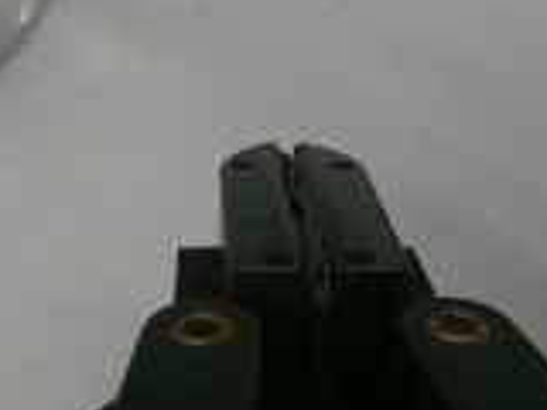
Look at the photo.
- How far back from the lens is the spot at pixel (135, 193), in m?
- 0.186 m
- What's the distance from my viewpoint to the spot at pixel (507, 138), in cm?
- 17.9 cm
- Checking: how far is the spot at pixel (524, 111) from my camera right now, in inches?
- 7.1 in
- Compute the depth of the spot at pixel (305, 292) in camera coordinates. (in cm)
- 8.0 cm
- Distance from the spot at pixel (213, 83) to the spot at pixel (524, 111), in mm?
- 77 mm
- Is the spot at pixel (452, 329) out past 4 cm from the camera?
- Yes
